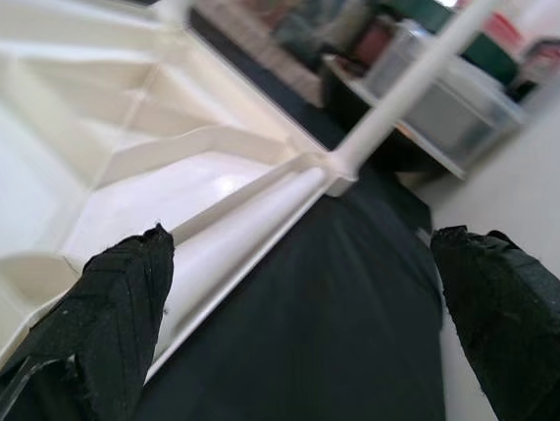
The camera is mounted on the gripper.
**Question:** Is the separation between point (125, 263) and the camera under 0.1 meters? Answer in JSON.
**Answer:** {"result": true}

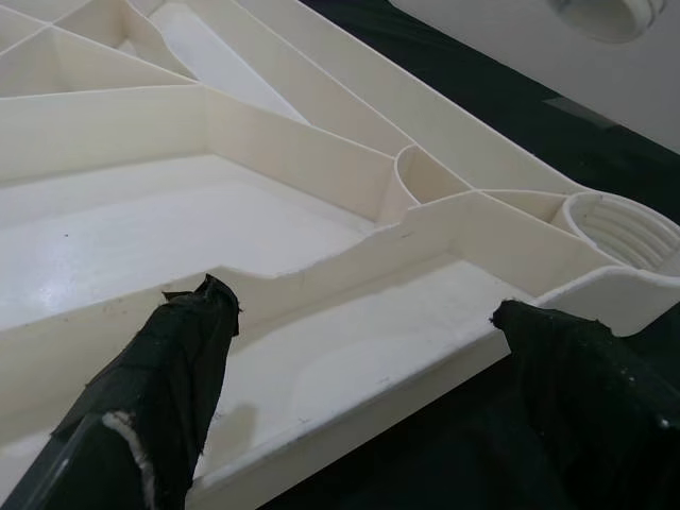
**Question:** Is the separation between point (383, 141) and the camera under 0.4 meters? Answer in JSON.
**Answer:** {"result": true}

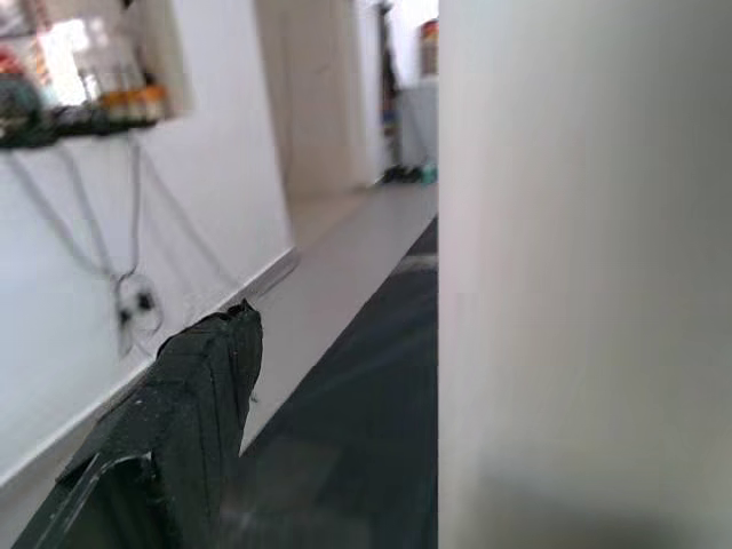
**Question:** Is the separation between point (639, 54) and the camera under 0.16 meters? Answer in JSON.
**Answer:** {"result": true}

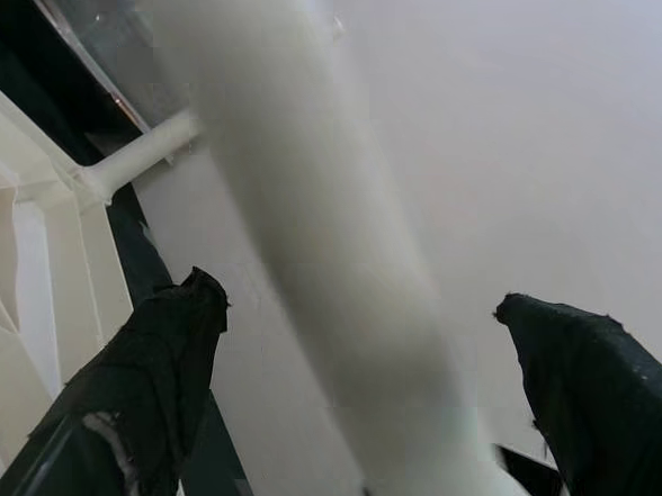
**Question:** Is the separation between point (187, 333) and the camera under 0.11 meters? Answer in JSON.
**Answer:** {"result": true}

